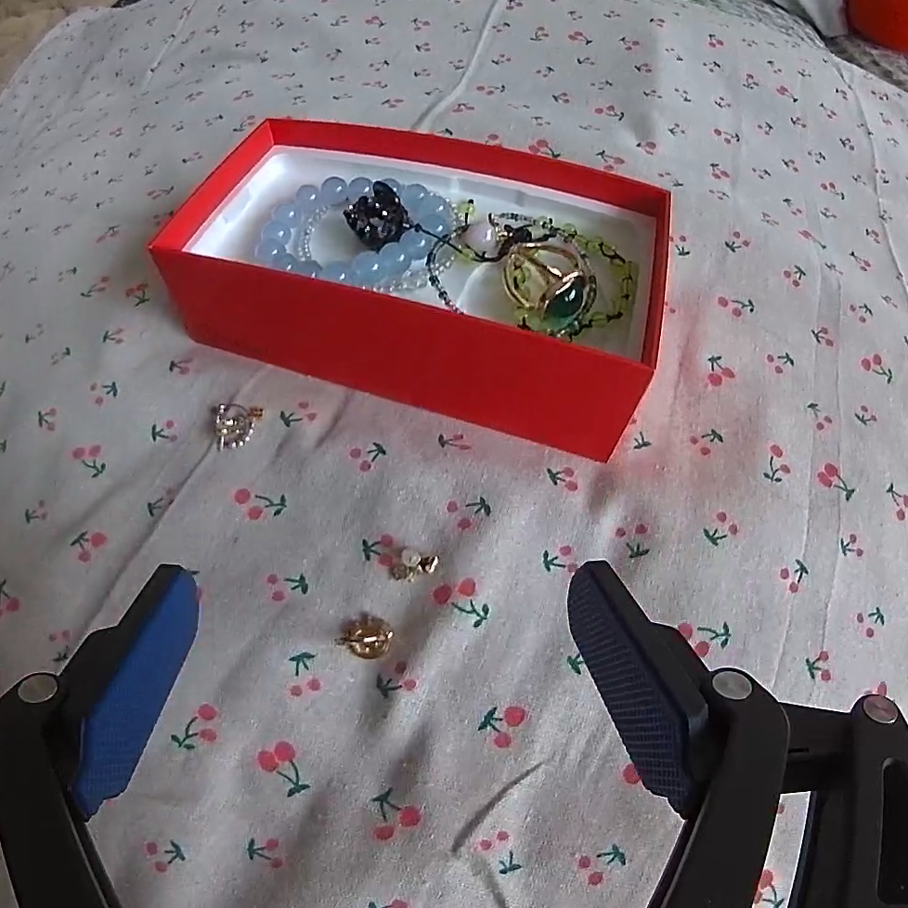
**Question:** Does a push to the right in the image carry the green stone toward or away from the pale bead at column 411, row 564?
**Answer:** away from

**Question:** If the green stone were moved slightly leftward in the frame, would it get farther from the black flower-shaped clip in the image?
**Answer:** no

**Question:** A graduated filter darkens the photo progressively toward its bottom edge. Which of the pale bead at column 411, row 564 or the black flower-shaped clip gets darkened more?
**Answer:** the pale bead

